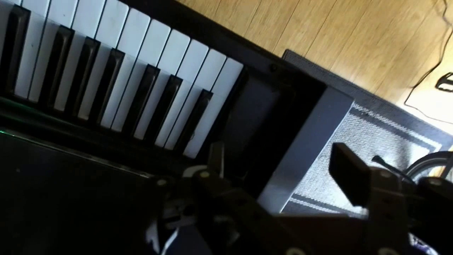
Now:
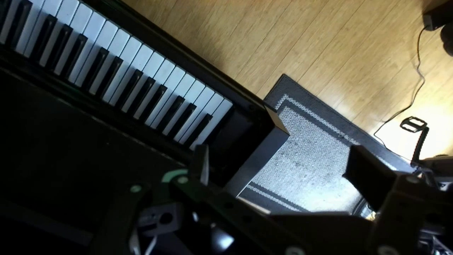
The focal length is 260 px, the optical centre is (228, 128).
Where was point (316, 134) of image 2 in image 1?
hidden
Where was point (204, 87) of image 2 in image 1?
[190, 41]
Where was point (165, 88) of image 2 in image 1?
[122, 54]
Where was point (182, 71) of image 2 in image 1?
[146, 16]
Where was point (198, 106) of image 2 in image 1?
[185, 78]
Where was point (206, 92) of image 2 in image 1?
[195, 50]
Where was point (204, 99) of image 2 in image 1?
[193, 64]
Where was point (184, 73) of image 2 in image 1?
[150, 20]
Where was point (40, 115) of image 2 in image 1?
out of view
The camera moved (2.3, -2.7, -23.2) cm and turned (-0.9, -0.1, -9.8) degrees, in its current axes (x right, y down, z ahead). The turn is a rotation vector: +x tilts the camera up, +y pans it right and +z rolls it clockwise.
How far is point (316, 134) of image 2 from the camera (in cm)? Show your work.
In image 1: hidden, so can't triangulate
Estimated depth ≈ 144.8 cm
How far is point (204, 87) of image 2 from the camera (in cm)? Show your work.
In image 1: (190, 41)
Lens distortion: small
With the camera's turn undone = (190, 41) rotated by (0.9, 0.1, 9.8) degrees = (206, 31)
Disparity in y = 31 - 87 = -56 px
Pixels from centre = 31 - 128 = -97 px
Depth = (focal length · move down - pixels from centre · move ahead) / disparity = (260 · (-2.7) - (-97) · (-23.2)) / (-56) = (-702 - 2250.4) / (-56) = -2952.4 / (-56) = 52.7 cm
